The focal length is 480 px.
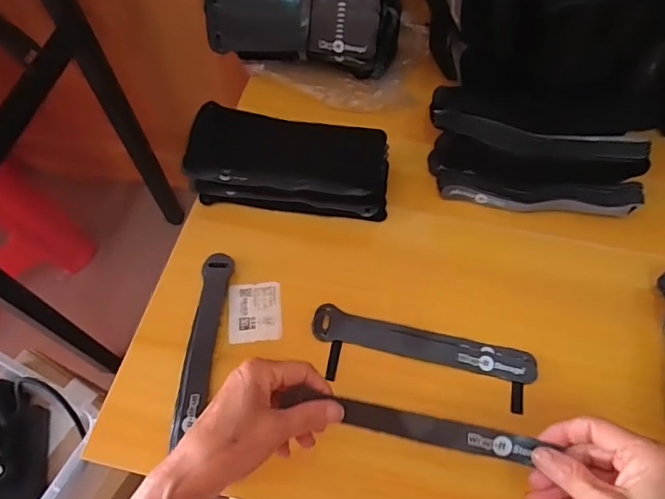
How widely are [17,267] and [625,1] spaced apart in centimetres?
104.7

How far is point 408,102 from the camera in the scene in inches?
22.65

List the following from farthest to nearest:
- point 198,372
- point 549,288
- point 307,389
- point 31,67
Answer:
1. point 31,67
2. point 549,288
3. point 198,372
4. point 307,389

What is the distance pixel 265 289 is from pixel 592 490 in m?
0.301

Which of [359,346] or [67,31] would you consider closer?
[359,346]

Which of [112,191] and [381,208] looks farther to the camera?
[112,191]

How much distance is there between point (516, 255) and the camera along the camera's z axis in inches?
20.69

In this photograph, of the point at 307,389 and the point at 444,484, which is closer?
the point at 307,389

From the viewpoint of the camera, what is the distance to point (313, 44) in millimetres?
558

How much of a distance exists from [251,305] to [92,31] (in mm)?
518

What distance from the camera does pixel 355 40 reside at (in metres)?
0.539

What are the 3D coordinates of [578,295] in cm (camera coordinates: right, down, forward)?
(25.6, 4.7, 49.7)

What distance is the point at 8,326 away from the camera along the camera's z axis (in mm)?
959

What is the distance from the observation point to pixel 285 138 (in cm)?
50.6

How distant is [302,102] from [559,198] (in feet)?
0.994

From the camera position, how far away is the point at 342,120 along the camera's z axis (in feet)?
1.827

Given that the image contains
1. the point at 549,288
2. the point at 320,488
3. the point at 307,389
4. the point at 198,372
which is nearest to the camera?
the point at 307,389

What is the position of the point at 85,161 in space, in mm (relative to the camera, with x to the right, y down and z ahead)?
(-530, -188, 1029)

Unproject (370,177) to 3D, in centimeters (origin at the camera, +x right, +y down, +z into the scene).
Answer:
(3.9, -7.4, 49.5)

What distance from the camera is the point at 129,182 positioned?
111.8cm

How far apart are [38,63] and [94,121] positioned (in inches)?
16.51

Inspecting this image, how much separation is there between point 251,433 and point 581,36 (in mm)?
442

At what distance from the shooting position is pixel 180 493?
0.278 m
